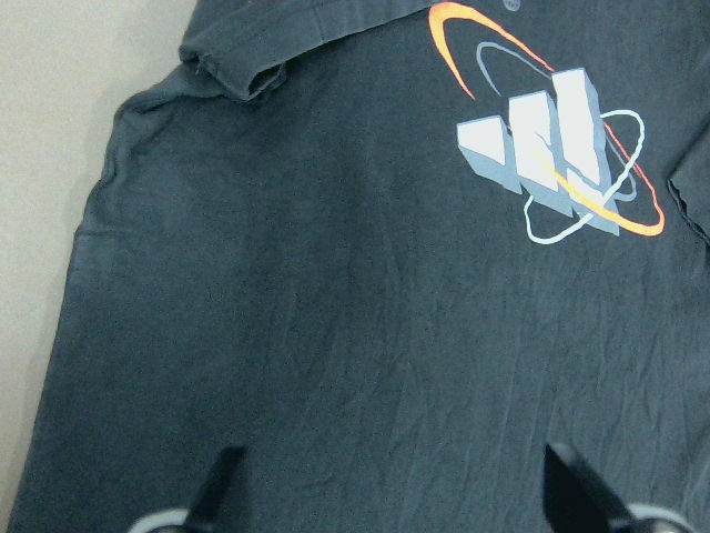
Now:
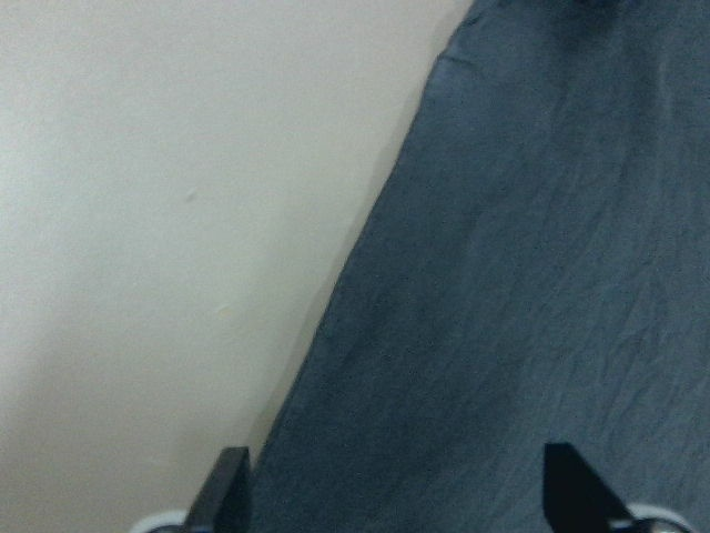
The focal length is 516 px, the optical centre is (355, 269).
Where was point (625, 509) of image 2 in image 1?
on the gripper
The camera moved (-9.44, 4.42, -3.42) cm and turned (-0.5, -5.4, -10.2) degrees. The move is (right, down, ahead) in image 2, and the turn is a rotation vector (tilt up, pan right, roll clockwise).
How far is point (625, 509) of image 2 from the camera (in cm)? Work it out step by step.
In image 1: it moves with the camera, so can't triangulate
Estimated depth: about 10.7 cm
